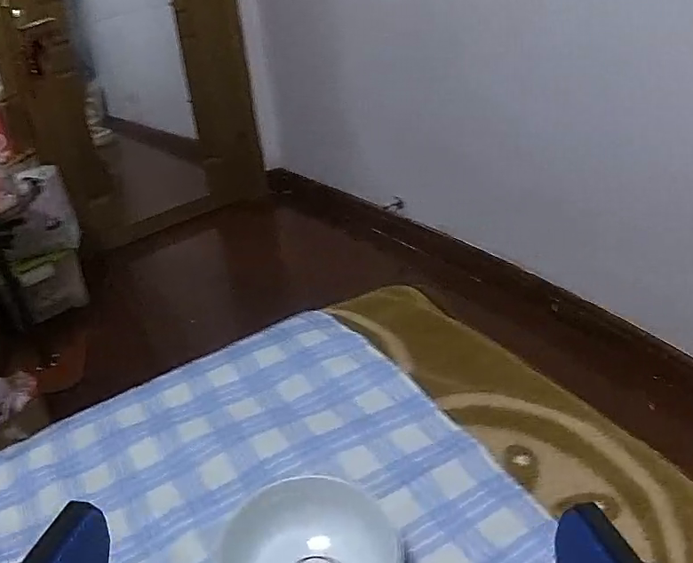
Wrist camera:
- Along the viewing direction, how far away is the spot at pixel <440, 142>?
- Around 1.45 m
- Looking at this photo, what's the depth of the spot at pixel <154, 233>?
- Around 2.08 m
- Can you see whether the spot at pixel <320, 319> or the spot at pixel <432, 62> is farther from the camera?
- The spot at pixel <432, 62>
- How far away does the spot at pixel <640, 256> sit from the point where this was shot?
- Around 1.06 m
